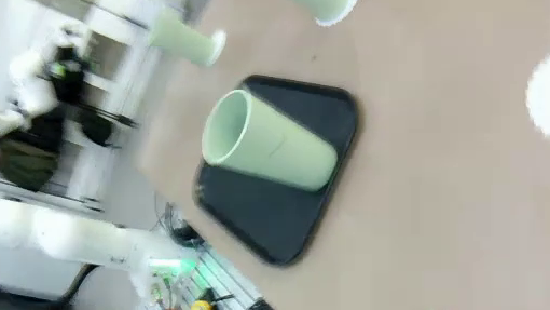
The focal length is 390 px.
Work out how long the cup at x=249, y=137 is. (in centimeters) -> Measured end to end, the cup at x=249, y=137 is approximately 16.9 cm.
